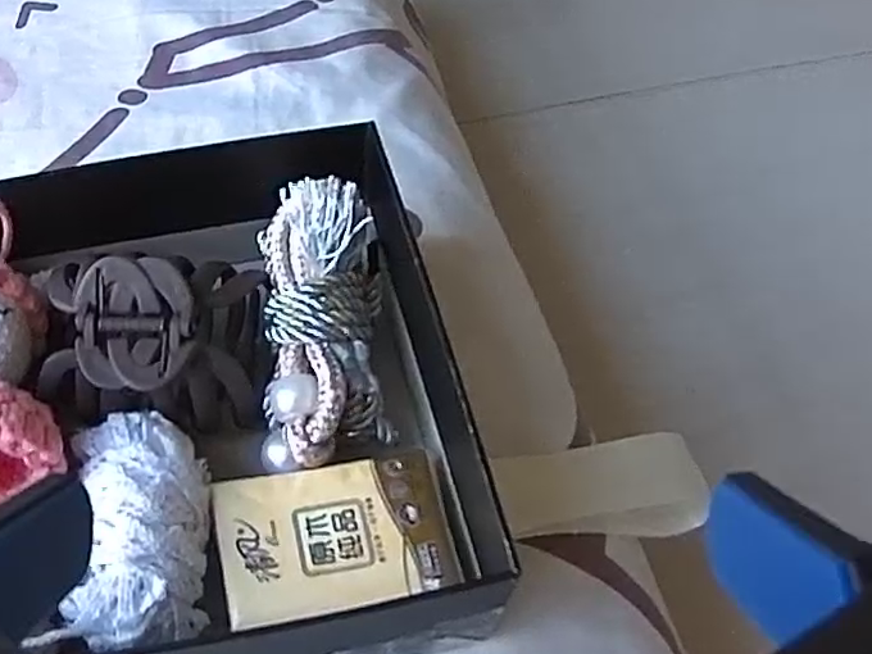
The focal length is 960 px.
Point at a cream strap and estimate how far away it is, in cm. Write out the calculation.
Position in the image: (600, 478)
Opposite edges: (596, 445), (611, 537)
Span in pixels = √((611 - 596)² + (537 - 445)²) = 93 px
Actual span ≈ 3.5 cm
Depth = focal length · actual span / span in pixels = 960 · 3.5 / 93 = 36.1 cm
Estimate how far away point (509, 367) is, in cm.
37.8
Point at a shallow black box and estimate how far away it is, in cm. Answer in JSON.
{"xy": [446, 382], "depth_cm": 29.0}
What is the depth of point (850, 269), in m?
0.622
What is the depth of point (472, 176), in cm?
44.7
